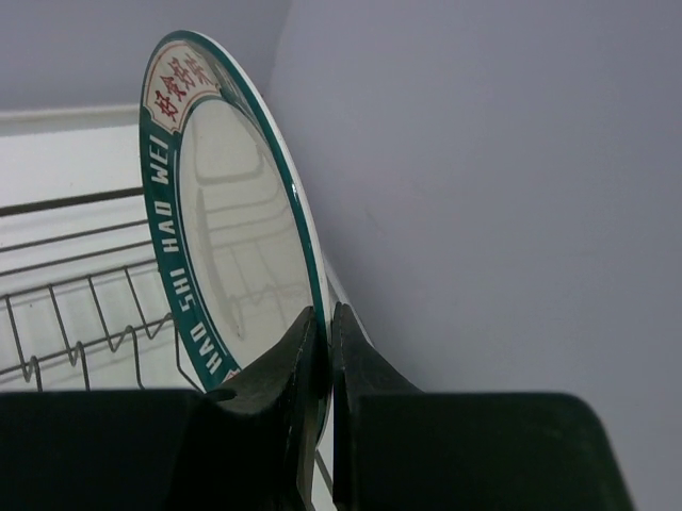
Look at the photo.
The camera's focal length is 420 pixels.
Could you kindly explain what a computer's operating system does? An operating system manages a computer's hardware and lets other programs run on it.
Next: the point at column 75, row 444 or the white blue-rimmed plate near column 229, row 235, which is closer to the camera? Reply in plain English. The point at column 75, row 444, by the look of it.
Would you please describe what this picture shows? A black gripper is holding a white plate with a green rim and printed lettering, with a wire rack behind it and a plain greyish surface to the right.
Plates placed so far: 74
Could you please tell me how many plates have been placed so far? So far, 74 plates have been placed.
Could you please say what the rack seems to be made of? The rack seems to be made of metal wire.
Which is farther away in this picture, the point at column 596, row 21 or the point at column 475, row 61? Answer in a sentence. It's the point at column 475, row 61.
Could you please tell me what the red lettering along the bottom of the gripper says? There is no red lettering on the gripper, which looks plain black.
